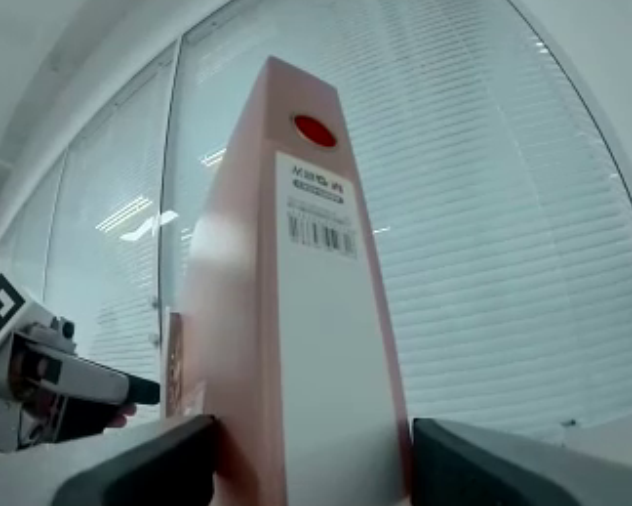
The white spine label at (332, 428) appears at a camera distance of 7.0 cm.
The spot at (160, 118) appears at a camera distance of 98.5 cm.
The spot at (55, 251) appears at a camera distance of 119.8 cm.
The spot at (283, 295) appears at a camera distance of 8.7 cm.
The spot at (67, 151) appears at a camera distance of 141.0 cm.
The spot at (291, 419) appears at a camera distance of 6.8 cm.
